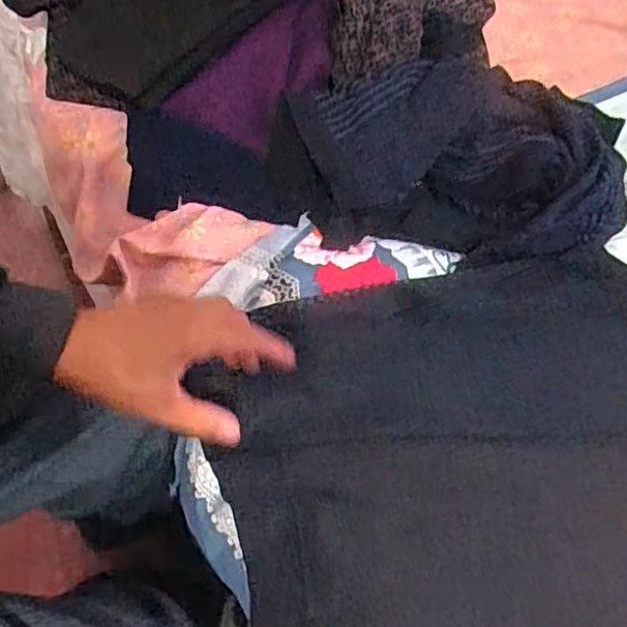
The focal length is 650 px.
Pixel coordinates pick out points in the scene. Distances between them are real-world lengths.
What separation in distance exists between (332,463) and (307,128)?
310 millimetres

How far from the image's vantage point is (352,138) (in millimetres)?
618

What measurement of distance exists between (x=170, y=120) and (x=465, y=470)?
412 millimetres

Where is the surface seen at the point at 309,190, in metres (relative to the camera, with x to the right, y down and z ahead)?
(-0.004, -0.121, 0.638)

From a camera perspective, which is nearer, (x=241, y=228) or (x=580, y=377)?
(x=580, y=377)

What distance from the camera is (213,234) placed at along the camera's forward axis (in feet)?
2.081

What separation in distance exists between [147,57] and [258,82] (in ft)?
0.704

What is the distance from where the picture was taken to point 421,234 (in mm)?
643

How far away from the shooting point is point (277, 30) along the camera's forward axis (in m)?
0.607

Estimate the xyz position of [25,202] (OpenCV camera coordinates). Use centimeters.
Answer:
(-48.1, -18.6, 105.4)

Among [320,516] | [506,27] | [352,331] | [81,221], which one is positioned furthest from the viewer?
[506,27]

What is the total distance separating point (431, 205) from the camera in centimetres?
63.6

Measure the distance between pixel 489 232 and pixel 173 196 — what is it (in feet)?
1.013

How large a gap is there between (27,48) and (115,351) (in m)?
0.515

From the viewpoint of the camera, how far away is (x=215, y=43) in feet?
1.922

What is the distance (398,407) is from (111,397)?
243mm

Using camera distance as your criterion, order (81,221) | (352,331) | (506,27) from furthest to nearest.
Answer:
(506,27) > (81,221) > (352,331)

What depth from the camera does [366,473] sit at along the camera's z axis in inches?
20.93

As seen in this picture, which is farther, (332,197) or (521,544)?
(332,197)

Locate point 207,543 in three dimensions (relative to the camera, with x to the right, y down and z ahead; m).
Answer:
(-0.095, 0.204, 0.579)

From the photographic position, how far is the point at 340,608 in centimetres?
51.0

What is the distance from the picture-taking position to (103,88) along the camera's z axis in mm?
646
